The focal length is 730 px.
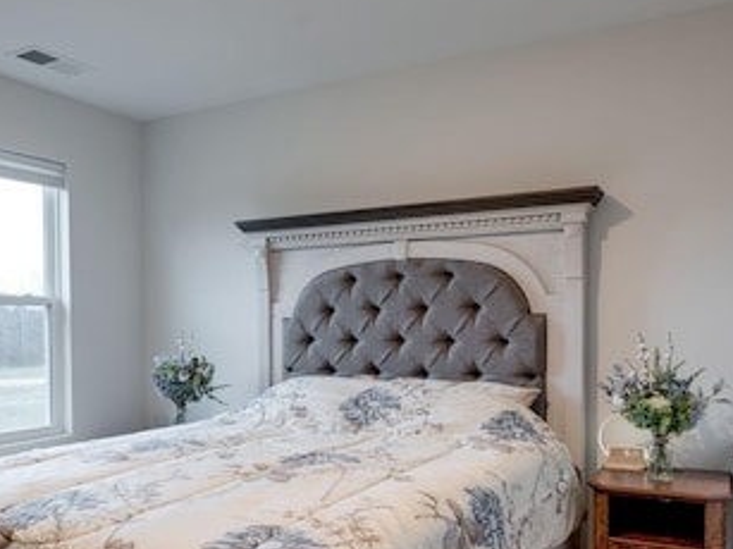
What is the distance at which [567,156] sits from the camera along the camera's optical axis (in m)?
3.31

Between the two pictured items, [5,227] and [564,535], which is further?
[5,227]

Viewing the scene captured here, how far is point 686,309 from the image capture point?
303 cm

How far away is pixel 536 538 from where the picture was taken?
2.32m

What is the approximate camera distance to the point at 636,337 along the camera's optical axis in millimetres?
3091

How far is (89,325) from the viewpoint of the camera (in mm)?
3984

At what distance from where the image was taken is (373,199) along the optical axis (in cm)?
371

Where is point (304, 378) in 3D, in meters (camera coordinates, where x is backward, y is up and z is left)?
(-3.43, -0.50, 0.30)

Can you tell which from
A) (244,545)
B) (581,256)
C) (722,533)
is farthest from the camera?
(581,256)

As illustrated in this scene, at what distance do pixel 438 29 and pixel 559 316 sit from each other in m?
1.31

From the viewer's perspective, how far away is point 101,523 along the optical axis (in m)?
1.53

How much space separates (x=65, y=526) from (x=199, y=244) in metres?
2.80

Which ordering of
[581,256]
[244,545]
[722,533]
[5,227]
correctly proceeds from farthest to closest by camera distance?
[5,227] → [581,256] → [722,533] → [244,545]

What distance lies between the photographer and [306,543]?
4.56 feet

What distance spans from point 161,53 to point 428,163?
133 cm

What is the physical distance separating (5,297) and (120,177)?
40.0 inches

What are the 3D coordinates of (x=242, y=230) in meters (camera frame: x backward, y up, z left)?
(-3.93, 0.22, 0.67)

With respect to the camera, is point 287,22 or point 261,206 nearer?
point 287,22

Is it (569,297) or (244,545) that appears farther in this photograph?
(569,297)

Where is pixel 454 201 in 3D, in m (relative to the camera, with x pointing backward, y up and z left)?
(-3.36, 0.31, -0.38)

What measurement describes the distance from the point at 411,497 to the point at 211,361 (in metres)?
2.53

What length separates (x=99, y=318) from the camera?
4.05m

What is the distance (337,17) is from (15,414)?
249 cm
